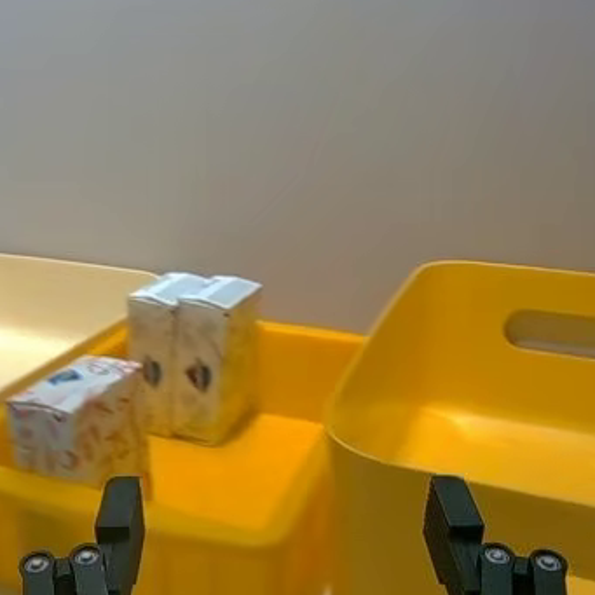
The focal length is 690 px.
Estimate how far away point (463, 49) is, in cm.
43.7
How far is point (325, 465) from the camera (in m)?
0.325
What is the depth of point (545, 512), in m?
0.211
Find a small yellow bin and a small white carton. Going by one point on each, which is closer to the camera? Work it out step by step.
Small yellow bin: at (234, 569), depth ≈ 27.7 cm
Small white carton: at (215, 348), depth ≈ 43.4 cm
Compare the depths: 27.7 < 43.4
Closer to the camera: small yellow bin
